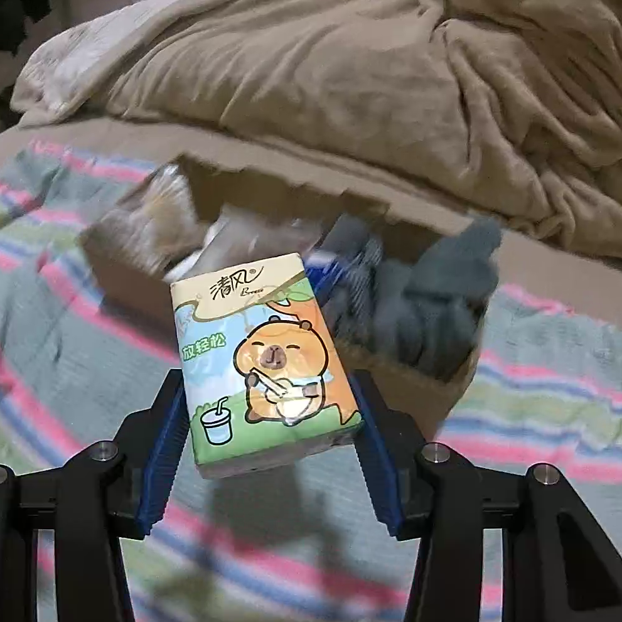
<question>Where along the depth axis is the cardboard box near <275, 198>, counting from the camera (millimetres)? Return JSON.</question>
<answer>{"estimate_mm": 296}</answer>
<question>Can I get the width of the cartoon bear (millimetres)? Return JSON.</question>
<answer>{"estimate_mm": 24}</answer>
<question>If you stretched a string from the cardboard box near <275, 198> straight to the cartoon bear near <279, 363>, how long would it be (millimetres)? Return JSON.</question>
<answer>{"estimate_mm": 210}</answer>
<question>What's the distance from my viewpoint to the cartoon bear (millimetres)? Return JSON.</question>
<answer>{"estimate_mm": 104}</answer>
